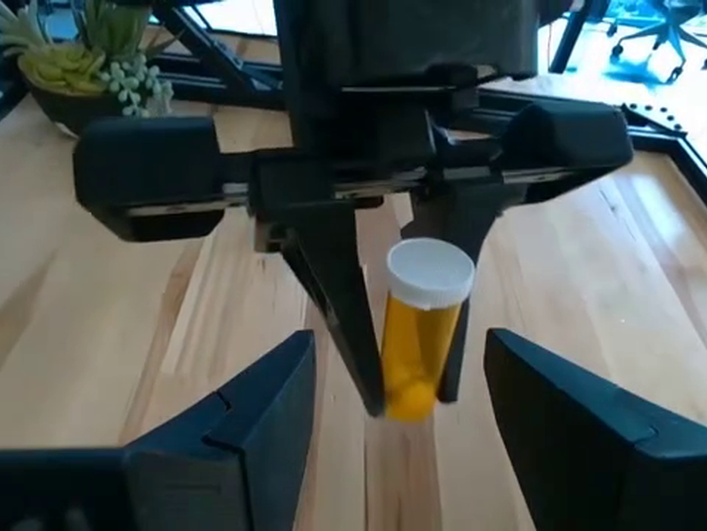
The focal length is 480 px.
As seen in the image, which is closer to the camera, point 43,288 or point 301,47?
point 301,47

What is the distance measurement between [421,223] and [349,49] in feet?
0.257

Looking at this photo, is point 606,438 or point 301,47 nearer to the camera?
point 606,438

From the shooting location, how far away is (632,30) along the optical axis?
298.0 cm

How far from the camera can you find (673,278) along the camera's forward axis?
0.413 meters

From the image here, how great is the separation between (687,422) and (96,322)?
1.119 ft

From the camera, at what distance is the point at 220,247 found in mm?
383

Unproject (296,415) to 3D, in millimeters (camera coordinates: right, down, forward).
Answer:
(-10, 26, 82)

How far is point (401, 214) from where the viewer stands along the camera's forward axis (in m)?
0.434

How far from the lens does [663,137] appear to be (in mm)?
549

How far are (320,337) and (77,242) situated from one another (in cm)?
20.5

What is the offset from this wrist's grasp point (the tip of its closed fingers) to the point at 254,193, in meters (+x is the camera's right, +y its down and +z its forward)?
(-0.042, -0.039, 0.032)

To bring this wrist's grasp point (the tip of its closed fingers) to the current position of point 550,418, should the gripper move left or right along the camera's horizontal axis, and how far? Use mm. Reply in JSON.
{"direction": "right", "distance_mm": 19}

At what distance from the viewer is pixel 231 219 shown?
0.405 metres

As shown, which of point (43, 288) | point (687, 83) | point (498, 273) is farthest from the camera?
point (687, 83)

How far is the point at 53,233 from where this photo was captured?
0.374 meters

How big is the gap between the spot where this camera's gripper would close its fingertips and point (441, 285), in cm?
3.8

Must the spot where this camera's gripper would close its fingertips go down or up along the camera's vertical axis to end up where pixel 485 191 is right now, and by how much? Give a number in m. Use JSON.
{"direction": "up", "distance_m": 0.045}

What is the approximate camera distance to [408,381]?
0.168m

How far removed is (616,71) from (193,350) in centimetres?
326.8

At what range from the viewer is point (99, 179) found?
12.1cm

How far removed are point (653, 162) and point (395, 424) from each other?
45.8 centimetres

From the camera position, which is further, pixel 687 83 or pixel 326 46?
pixel 687 83

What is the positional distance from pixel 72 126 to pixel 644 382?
1.700ft

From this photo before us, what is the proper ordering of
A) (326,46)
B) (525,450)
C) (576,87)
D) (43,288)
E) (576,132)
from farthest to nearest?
(576,87) > (43,288) > (576,132) > (326,46) > (525,450)

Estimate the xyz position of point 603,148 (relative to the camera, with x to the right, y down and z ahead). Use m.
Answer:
(0.094, -0.044, 0.177)

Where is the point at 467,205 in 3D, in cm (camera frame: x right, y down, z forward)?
(4.1, -2.1, 17.0)
